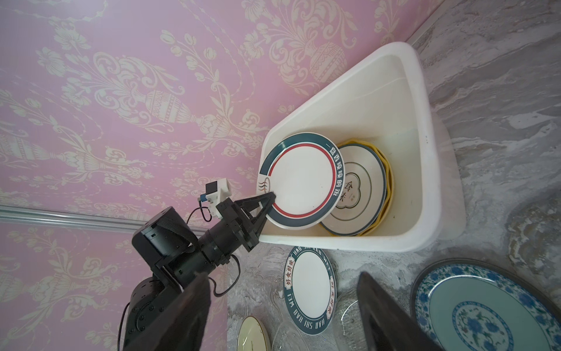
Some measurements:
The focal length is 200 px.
alignment offset from the gripper's centerline to the teal patterned plate located at (478, 310) (m)	right 0.249, down 0.169
finger alignment to the plastic bin located at (372, 106) (m)	right 0.149, up 0.034
Euclidean distance to the pale plate located at (302, 167) from fingertips (m)	0.305
